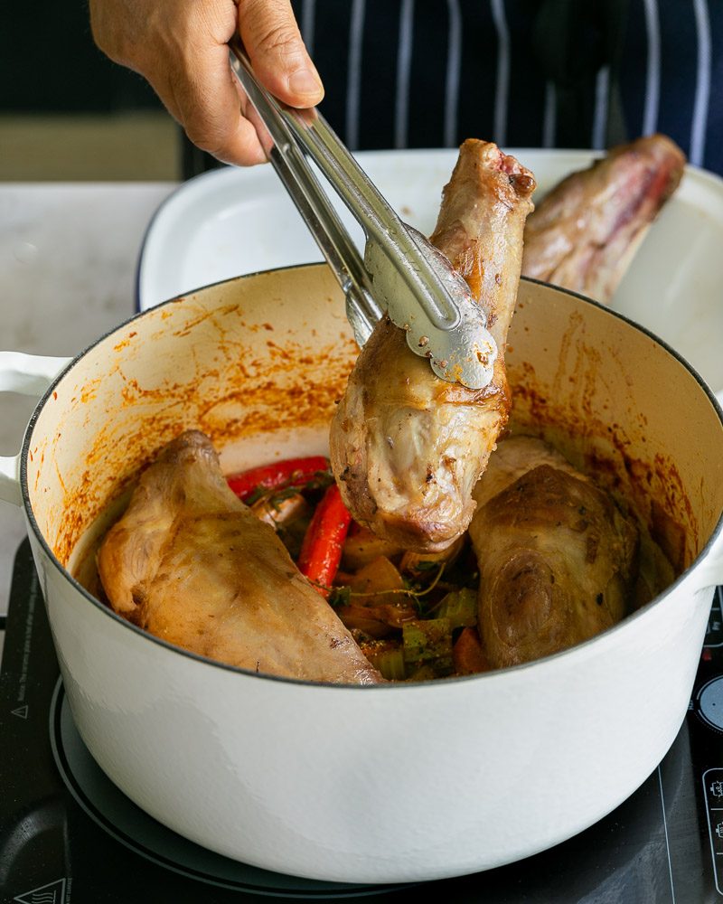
Query: the metal tongs further than 40 centimeters from cam
1: Yes
2: No
Result: 1
Query: Please verify whether the lens is less than 200 centimeters from the tongs handle arm at pixel 311,199.
1: No
2: Yes
Result: 2
Query: Is the separation between pixel 127,673 and the camera under 100 centimeters?
1: Yes
2: No
Result: 1
Query: For this image, determine the depth of the browned meat at pixel 420,410.
1: 66.7 centimeters
2: 131.0 centimeters
Result: 1
Query: What is the true 3D distance from the browned meat at pixel 420,410 to the metal tongs at pixel 387,245?
1: 3.3 centimeters
2: 6.9 centimeters
Result: 2
Query: What's the z-distance of pixel 276,42 from the camera?
1: 37.7 centimeters
2: 18.7 centimeters
3: 76.1 centimeters
Result: 3
